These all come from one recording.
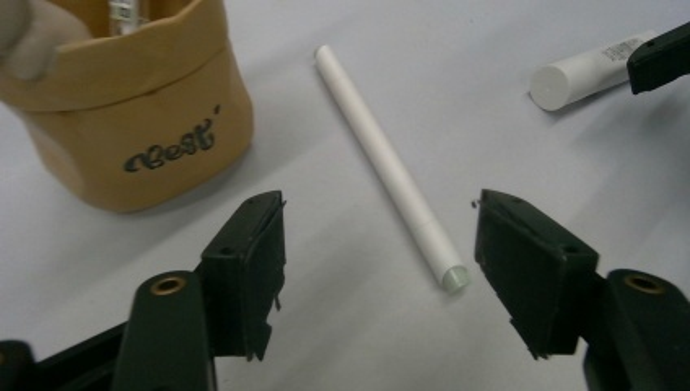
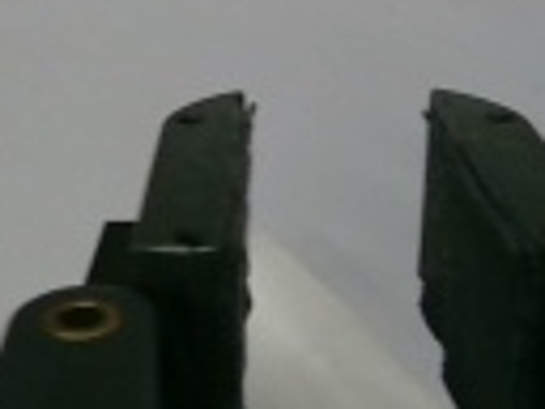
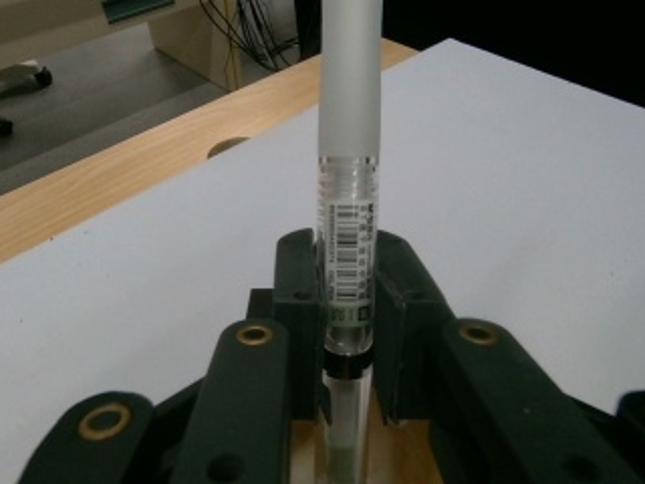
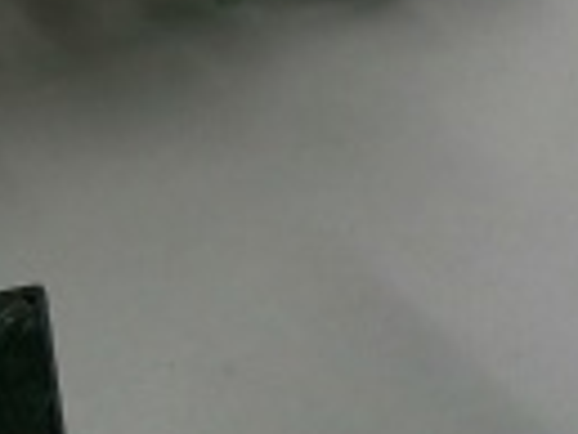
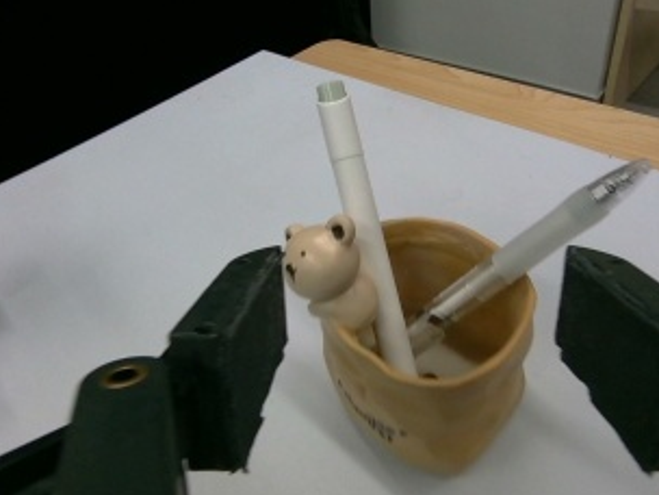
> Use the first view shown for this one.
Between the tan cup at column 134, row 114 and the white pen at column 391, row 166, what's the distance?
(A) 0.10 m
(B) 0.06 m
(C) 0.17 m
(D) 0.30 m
A
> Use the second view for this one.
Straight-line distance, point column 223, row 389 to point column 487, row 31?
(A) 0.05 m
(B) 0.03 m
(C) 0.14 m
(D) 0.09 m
C
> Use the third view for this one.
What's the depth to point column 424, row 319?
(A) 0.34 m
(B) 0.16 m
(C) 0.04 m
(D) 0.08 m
D
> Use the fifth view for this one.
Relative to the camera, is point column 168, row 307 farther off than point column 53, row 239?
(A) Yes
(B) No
B
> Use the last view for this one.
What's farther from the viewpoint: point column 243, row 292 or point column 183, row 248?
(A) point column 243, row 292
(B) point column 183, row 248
B
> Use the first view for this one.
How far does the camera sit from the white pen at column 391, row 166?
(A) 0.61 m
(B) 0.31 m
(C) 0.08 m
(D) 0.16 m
D
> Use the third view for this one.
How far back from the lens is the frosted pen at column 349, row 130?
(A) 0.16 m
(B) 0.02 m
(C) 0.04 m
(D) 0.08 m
D
